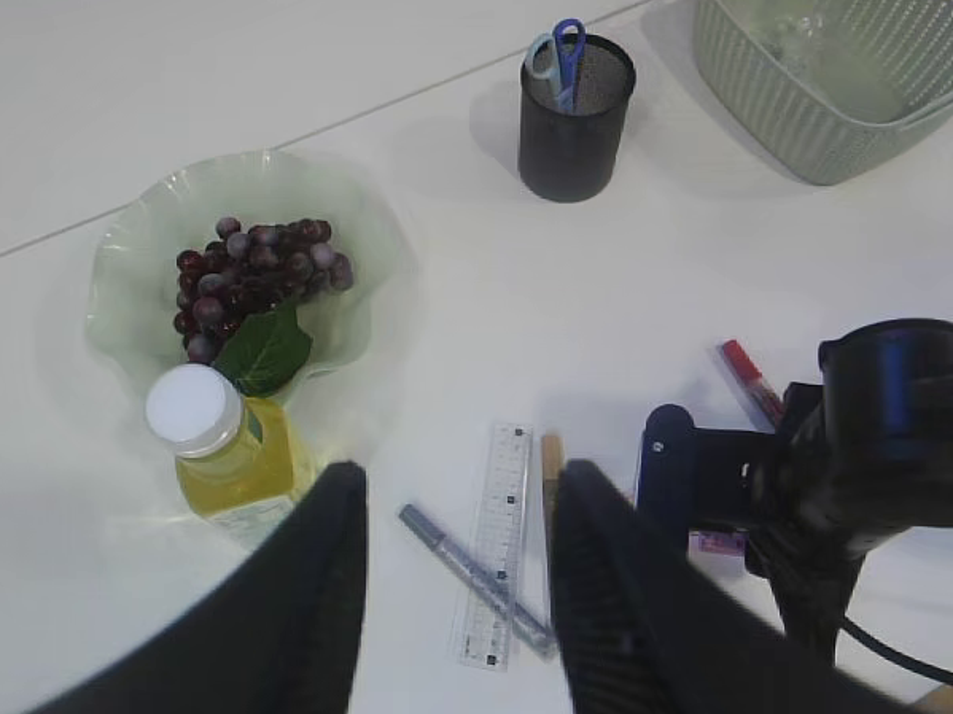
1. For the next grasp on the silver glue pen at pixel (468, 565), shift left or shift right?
right
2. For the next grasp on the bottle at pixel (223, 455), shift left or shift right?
left
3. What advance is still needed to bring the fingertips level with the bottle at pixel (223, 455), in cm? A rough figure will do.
22 cm
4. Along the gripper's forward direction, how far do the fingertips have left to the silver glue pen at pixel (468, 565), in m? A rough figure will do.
0.31 m
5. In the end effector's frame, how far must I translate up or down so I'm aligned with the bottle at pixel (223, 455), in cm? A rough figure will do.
13 cm down
